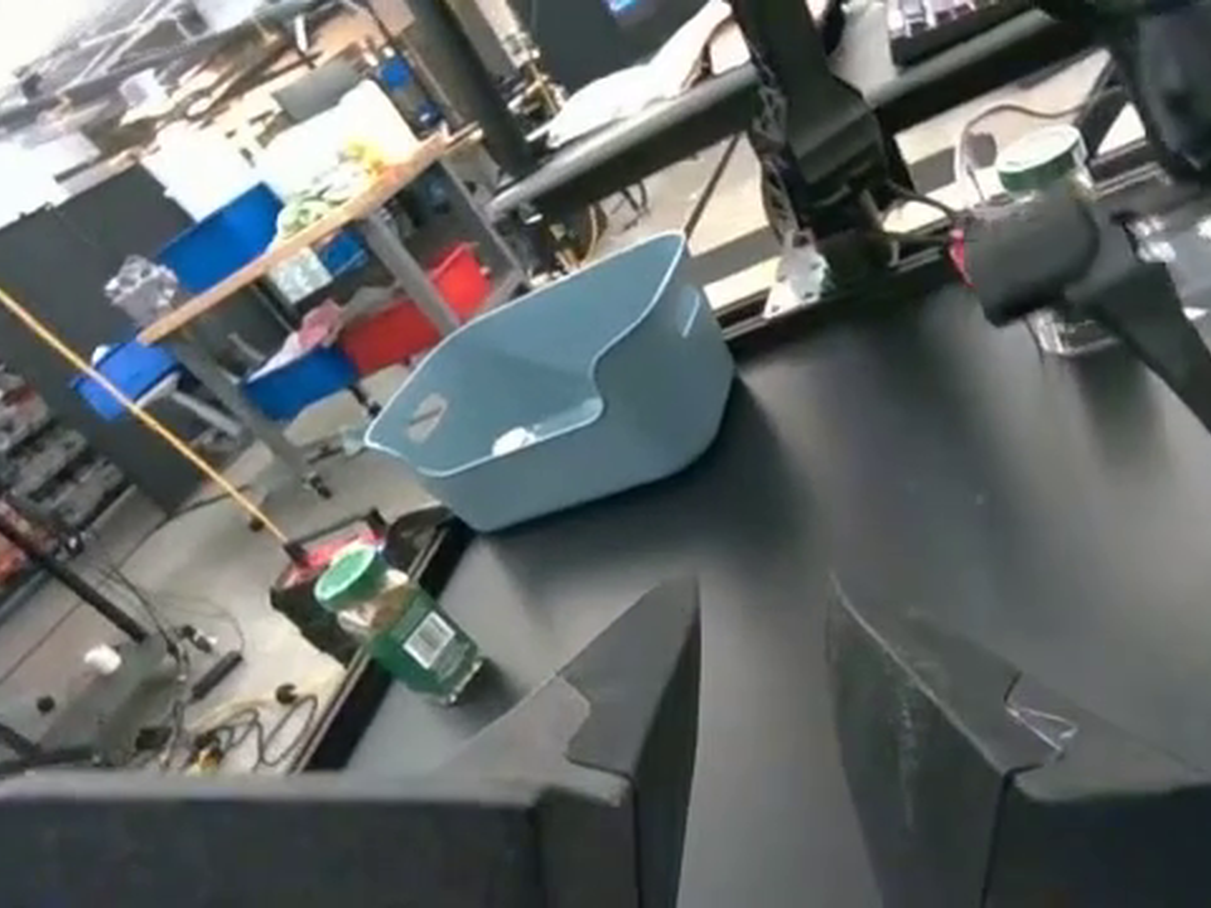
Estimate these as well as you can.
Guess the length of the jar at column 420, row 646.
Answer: 0.12 metres
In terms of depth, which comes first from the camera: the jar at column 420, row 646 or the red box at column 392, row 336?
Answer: the jar
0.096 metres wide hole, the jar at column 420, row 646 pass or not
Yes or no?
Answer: yes
